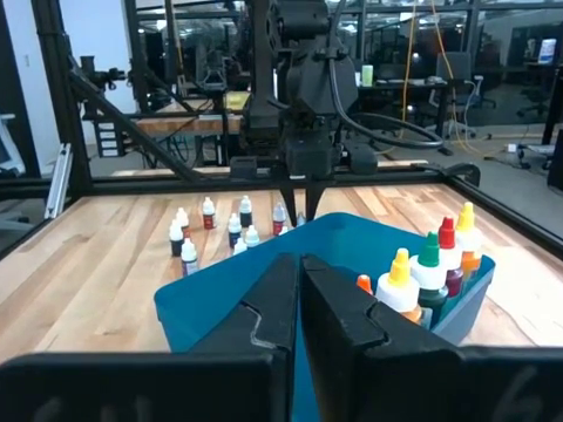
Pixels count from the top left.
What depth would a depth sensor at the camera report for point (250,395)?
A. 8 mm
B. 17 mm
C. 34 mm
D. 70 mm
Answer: C
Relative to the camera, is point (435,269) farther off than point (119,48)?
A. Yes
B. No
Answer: B
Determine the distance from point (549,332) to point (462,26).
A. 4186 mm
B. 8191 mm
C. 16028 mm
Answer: A
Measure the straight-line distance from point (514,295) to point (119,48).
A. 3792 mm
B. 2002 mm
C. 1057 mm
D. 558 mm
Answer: A
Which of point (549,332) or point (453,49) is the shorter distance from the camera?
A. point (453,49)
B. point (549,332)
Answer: B
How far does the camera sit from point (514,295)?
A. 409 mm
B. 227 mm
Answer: A
